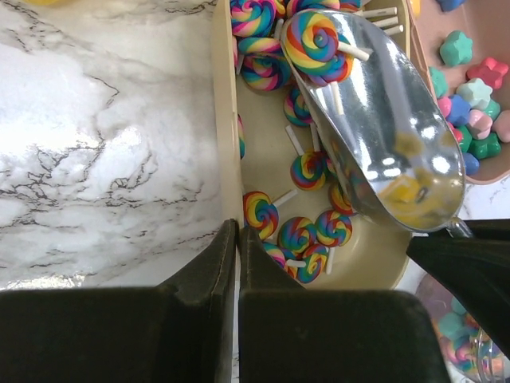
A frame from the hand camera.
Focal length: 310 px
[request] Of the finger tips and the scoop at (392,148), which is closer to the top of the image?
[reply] The scoop at (392,148) is nearer the top of the image than the finger tips.
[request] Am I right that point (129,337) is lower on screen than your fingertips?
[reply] Yes.
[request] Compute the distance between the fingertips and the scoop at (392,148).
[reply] Around 8.3 cm to the scoop.
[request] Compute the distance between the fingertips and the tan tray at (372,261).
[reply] Around 9.4 cm to the tan tray at (372,261).
